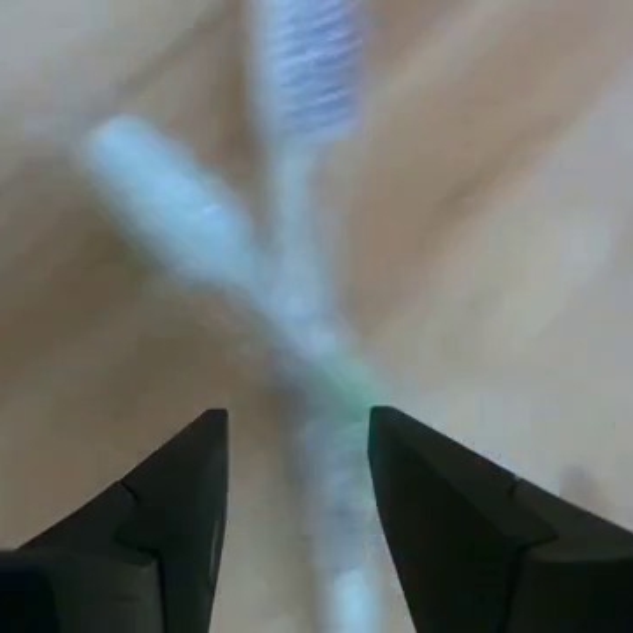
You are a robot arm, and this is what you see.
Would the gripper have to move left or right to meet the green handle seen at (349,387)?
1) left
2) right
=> 2
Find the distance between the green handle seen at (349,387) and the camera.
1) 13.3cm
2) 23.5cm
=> 1
